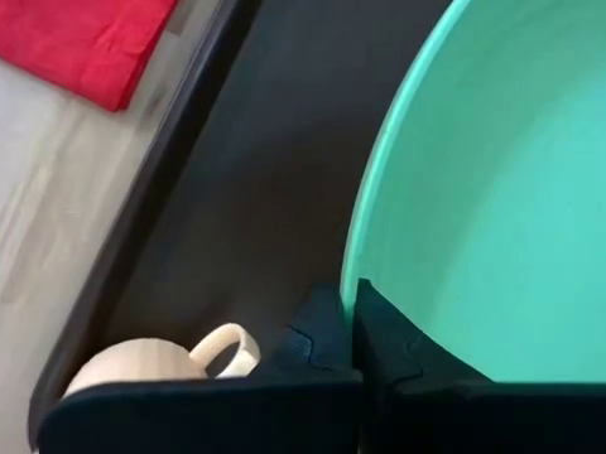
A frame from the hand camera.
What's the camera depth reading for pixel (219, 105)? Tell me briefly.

Approximately 0.260 m.

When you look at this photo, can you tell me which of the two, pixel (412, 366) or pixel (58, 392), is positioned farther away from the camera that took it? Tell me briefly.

Pixel (58, 392), it's more distant.

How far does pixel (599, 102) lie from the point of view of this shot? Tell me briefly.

The camera is 0.148 m from pixel (599, 102).

